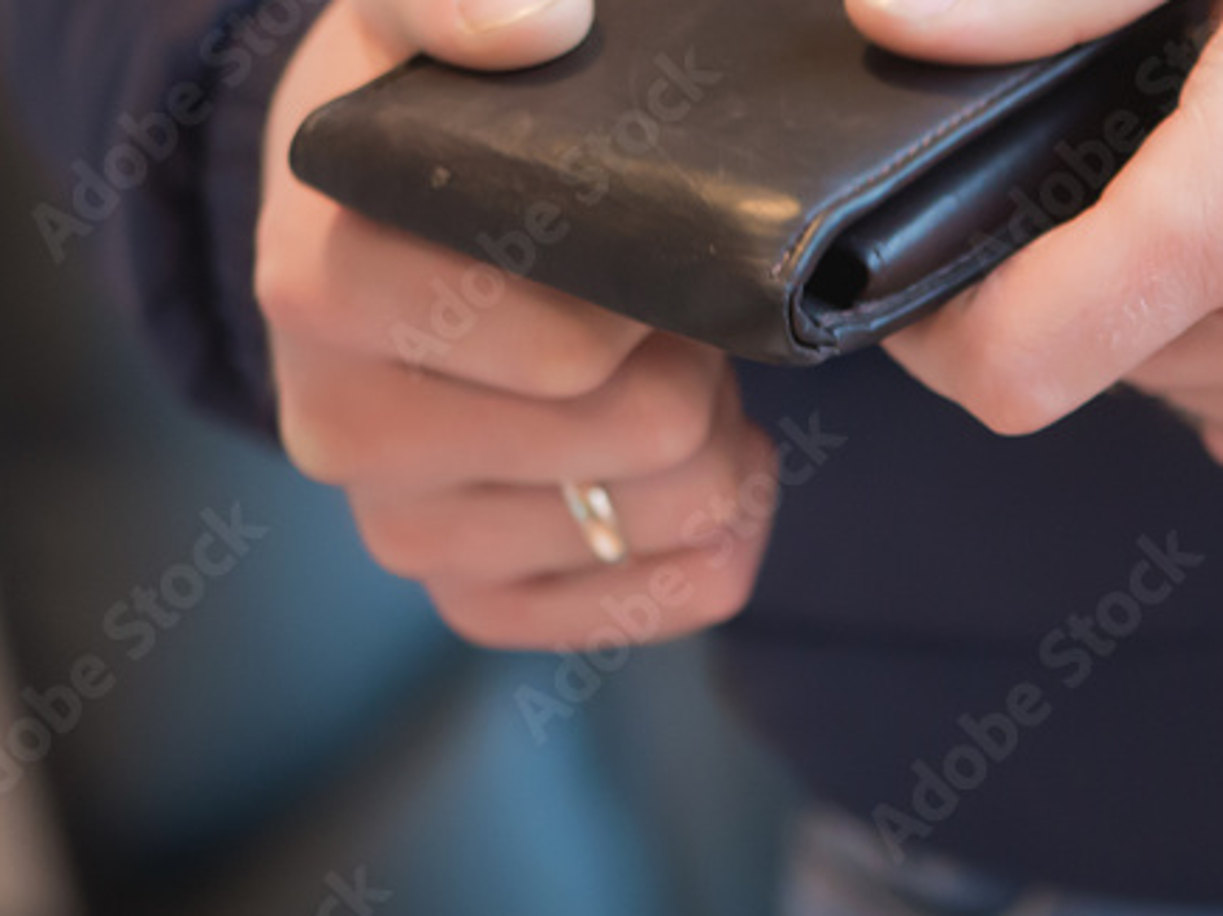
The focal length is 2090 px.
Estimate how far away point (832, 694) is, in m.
0.39
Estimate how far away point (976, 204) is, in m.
0.27
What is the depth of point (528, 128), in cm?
26.4
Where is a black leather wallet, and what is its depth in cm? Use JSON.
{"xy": [756, 111], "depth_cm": 26.3}
